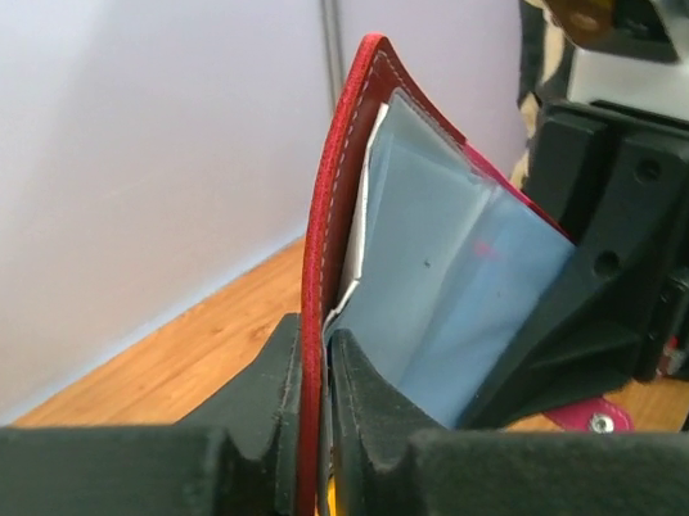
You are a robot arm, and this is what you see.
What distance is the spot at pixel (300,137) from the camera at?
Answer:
42.6 in
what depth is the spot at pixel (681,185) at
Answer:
6.9 in
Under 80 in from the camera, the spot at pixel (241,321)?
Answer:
yes
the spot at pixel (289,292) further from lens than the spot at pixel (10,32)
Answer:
yes
